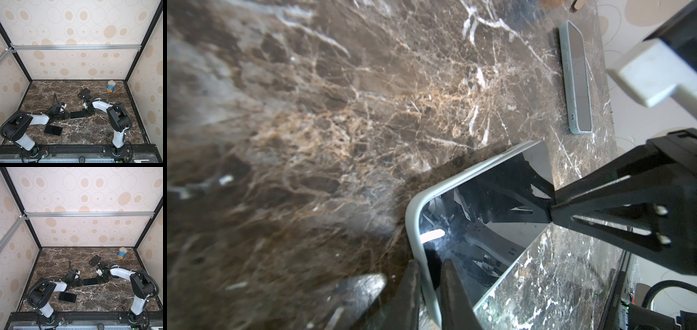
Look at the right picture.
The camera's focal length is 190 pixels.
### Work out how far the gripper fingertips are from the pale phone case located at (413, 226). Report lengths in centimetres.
2.3

